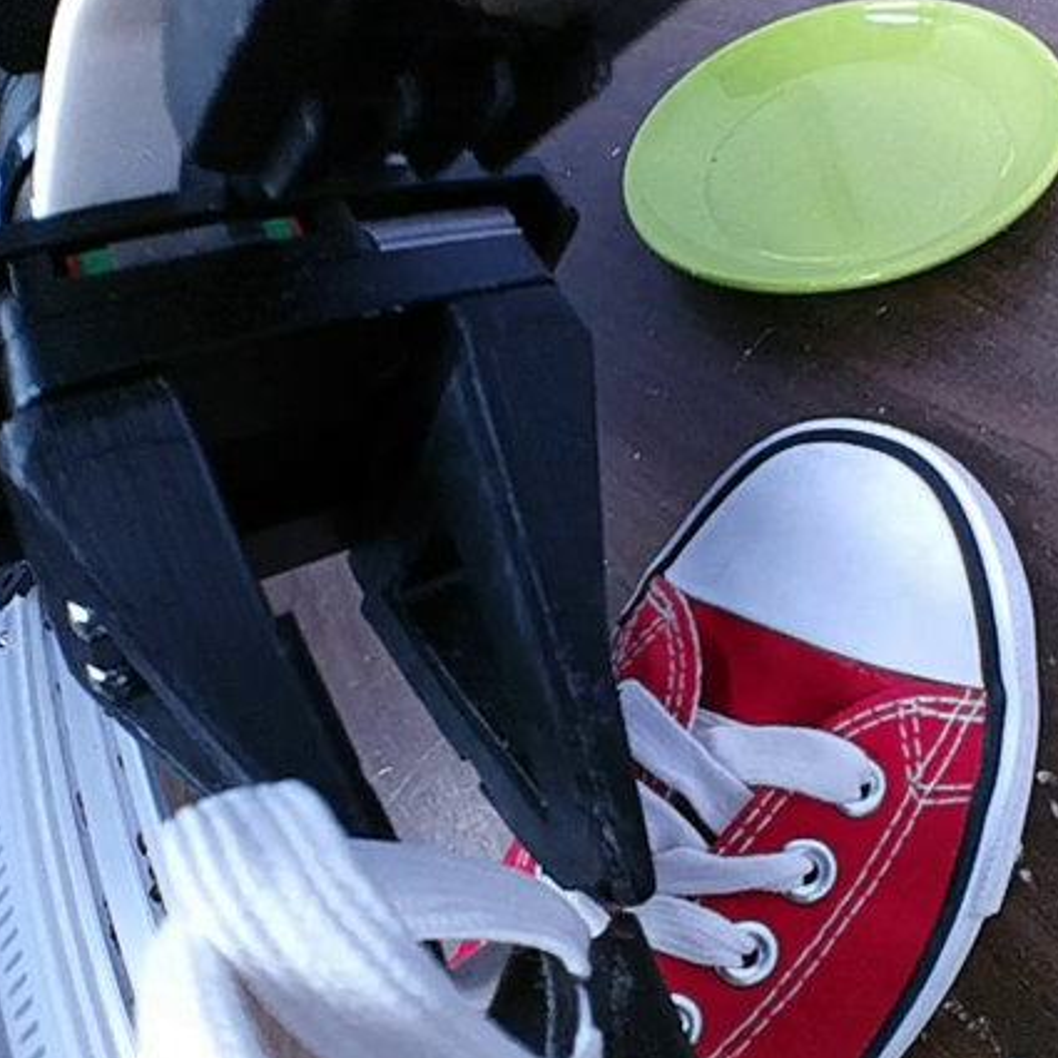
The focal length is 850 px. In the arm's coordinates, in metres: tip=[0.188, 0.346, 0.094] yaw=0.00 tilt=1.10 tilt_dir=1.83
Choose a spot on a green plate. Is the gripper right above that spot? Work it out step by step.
Green plate: pixel (870, 138)
Where the gripper would land: (583, 947)
Error right in the picture ≈ 0.076 m
Error up in the picture ≈ 0.228 m
Picture right, in the arm's axes = (cos(yaw), sin(yaw)) = (cos(0.00), sin(0.00)) = (1.000, 0.000)
Picture up, in the arm's axes = (-sin(yaw), cos(yaw)) = (0.000, 1.000)
Move = error right × picture right + error up × picture up = 0.076 × (1.000, 0.000) + 0.228 × (0.000, 1.000) = (0.076, 0.228) m
Target = tip + move = (0.188, 0.346) + (0.076, 0.228) = (0.264, 0.574) m
Distance to move = √(0.076² + 0.228²) = 0.240 m
Lined up (within 0.02 m)? 0.240 ≥ 0.02, so no
